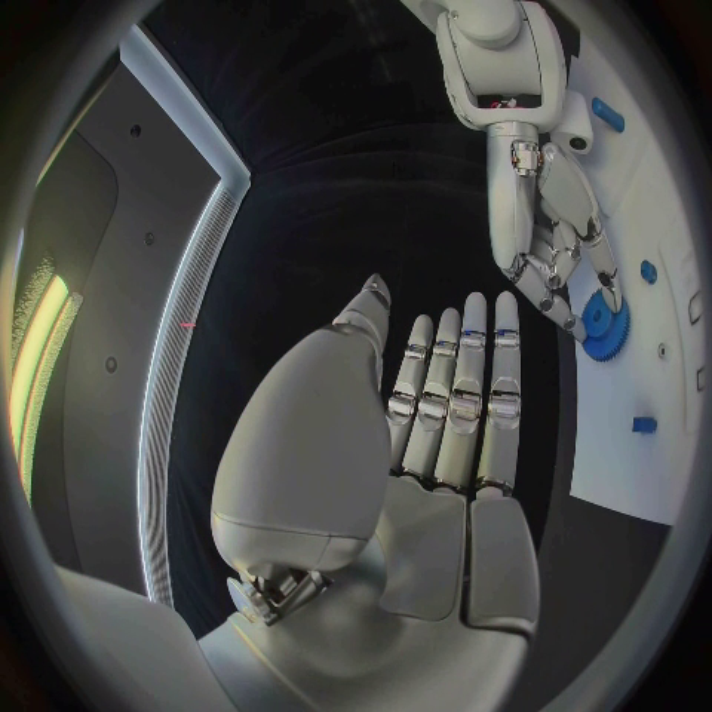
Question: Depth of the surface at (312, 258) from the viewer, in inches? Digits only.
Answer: 30.5

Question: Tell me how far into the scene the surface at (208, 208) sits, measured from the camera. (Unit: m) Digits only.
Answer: 1.082

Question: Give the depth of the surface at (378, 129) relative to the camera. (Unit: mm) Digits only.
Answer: 859

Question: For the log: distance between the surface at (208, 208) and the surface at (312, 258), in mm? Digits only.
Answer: 1106

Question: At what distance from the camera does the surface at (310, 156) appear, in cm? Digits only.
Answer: 102.0

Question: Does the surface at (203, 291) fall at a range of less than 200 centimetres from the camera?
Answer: Yes

